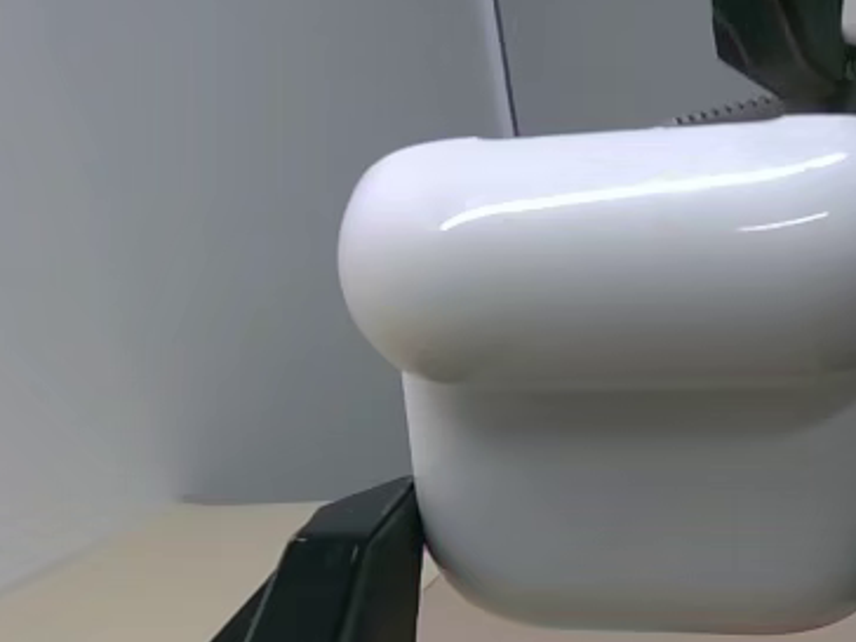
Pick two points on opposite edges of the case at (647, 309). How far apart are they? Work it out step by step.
True span ~ 4.7 cm
Opposite edges: (647, 130), (647, 631)
Span in the image = 631 - 130 = 501 px
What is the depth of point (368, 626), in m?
0.074
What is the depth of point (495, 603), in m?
0.094
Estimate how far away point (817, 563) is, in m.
0.086
